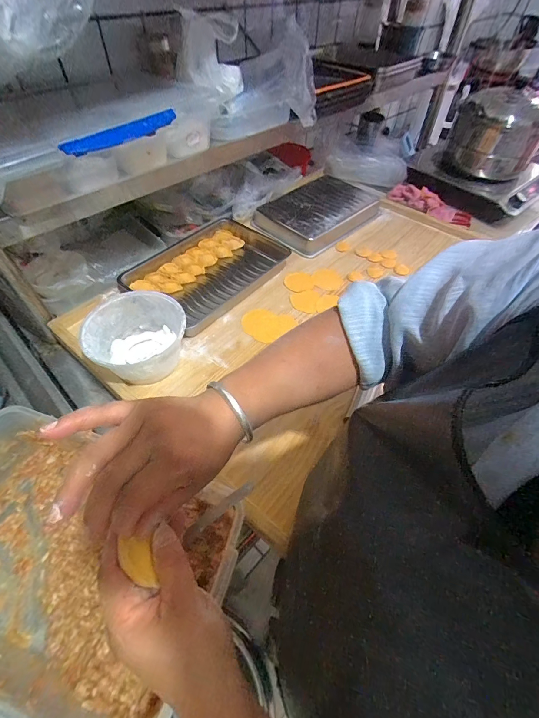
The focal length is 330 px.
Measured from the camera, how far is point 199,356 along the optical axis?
0.62 meters

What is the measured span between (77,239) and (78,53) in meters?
0.39

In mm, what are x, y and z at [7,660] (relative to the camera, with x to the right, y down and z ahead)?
(-275, 317, 342)

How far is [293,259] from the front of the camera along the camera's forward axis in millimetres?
826

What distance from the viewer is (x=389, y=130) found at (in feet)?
5.23

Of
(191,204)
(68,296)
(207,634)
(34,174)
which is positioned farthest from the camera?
(191,204)

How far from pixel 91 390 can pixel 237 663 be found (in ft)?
1.77

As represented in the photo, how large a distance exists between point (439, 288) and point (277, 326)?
433 millimetres

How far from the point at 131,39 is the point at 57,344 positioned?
699 millimetres

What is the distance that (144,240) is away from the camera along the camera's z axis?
2.852 feet

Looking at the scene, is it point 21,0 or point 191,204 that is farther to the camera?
point 191,204

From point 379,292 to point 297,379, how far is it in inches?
4.41

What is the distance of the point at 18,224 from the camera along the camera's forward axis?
519 mm

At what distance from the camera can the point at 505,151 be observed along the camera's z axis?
0.94 m

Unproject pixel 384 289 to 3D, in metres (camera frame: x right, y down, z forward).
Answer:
(0.107, -0.064, 0.302)

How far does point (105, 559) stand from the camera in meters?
0.23

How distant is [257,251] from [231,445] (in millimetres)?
652

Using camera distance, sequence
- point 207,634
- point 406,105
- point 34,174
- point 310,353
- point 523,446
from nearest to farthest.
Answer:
point 523,446 → point 207,634 → point 310,353 → point 34,174 → point 406,105

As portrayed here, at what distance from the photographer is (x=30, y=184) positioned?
0.48 m

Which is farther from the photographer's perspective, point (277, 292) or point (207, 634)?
point (277, 292)

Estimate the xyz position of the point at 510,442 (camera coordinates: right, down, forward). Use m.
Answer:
(0.119, 0.041, 0.161)

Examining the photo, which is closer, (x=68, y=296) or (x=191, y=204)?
(x=68, y=296)

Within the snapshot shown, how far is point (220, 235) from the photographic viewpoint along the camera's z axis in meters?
0.83
